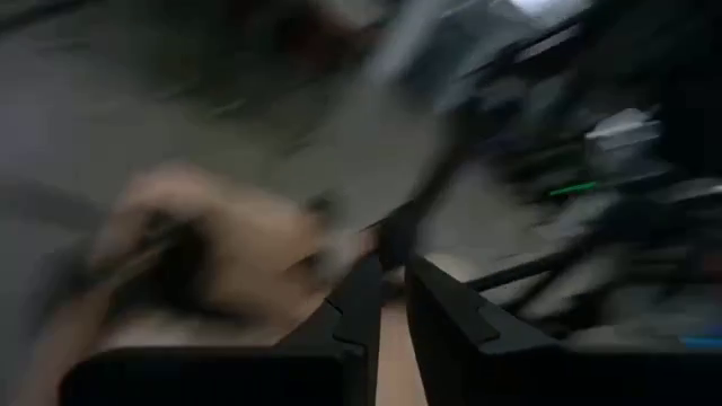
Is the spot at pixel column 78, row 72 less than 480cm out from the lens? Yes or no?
yes
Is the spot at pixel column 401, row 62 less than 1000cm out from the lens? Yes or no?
yes
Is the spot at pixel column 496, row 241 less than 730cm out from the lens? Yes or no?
yes
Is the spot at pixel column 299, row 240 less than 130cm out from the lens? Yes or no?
yes
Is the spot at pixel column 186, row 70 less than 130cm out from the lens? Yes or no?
no
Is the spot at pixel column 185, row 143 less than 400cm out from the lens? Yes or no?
yes
